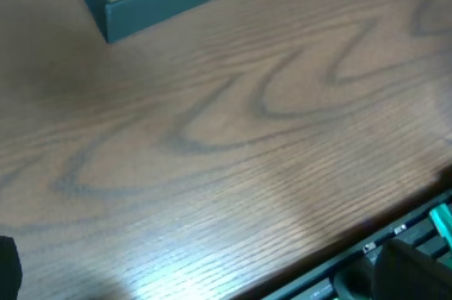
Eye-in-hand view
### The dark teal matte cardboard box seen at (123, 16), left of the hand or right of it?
left

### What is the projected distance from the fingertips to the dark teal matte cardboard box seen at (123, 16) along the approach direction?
292 mm

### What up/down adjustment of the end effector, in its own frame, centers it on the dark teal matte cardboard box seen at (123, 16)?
up by 3 mm

